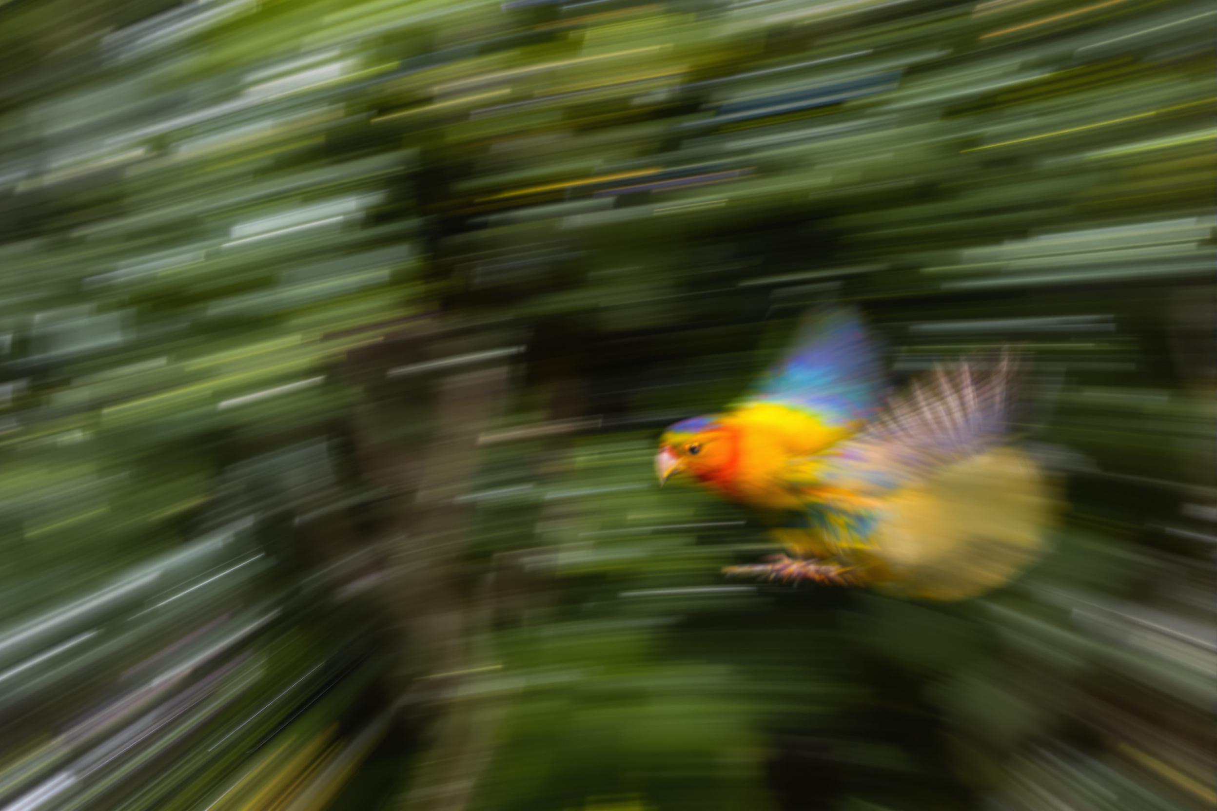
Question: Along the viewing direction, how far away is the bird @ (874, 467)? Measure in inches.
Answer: 17.2in

